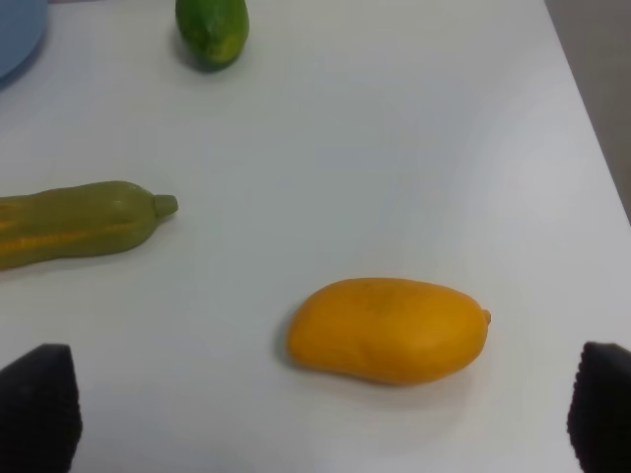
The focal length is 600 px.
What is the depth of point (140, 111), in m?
0.529
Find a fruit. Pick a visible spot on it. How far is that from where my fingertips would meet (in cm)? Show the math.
Where the fingertips would meet: at (330, 386), depth ≈ 12.0 cm
Fruit: at (385, 330), depth ≈ 33.9 cm
Forward = object depth - fingertip depth = 33.9 - 12.0 = 21.9 cm
Right of the fingertips ≈ 3.6 cm
Down from the fingertips ≈ 2.3 cm
Straight-line distance = sqrt(forward^2 + right^2 + down^2) = sqrt(21.9^2 + 3.6^2 + 2.3^2) = 22.3 cm
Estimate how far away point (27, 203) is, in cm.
43.1
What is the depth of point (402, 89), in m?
0.538
